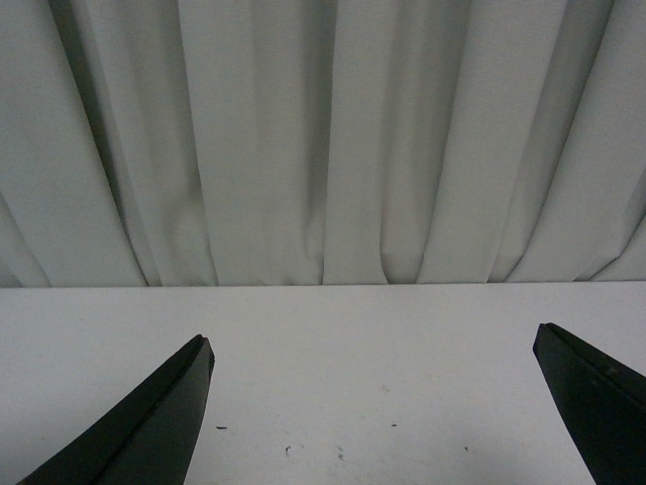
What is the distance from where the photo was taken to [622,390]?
2.86 inches

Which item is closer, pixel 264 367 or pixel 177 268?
pixel 264 367

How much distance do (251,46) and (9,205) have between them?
33.9cm

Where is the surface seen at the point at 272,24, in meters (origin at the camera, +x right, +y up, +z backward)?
(-0.046, 0.201, -0.360)

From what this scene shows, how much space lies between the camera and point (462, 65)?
37.8 cm

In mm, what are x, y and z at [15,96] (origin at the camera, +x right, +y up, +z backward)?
(-302, 148, -391)

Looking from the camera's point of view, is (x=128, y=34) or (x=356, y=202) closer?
(x=128, y=34)

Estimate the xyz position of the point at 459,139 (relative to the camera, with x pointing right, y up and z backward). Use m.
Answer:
(0.140, 0.111, -0.413)

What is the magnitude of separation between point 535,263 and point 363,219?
0.790 feet

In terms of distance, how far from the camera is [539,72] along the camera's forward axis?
37.4 centimetres

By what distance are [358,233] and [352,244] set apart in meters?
0.017

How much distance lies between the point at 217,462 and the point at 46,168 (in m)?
0.355

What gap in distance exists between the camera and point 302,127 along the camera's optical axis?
16.38 inches

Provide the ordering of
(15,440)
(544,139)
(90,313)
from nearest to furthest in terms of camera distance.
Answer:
(15,440), (544,139), (90,313)

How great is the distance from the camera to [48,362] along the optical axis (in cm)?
43.1

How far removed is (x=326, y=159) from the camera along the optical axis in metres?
0.443

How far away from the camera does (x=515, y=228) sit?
19.44 inches

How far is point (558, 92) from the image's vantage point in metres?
0.407

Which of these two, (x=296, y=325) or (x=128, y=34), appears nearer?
(x=128, y=34)

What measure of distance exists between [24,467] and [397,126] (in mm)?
458

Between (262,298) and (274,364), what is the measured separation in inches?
4.44

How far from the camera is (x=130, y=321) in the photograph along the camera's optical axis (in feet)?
1.583

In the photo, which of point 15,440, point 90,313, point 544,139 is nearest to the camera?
point 15,440
